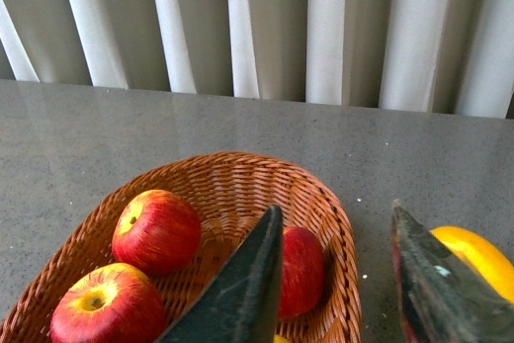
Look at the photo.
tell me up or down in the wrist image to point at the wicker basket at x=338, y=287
Direction: down.
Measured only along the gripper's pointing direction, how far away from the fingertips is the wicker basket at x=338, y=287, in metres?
Something like 0.117 metres.
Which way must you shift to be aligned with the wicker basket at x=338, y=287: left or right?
It's right for the wicker basket at x=338, y=287.
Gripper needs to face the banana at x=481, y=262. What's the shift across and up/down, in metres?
Adjust 0.159 metres to the right and 0.210 metres down.
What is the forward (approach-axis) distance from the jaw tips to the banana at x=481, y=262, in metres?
Approximately 0.172 metres.
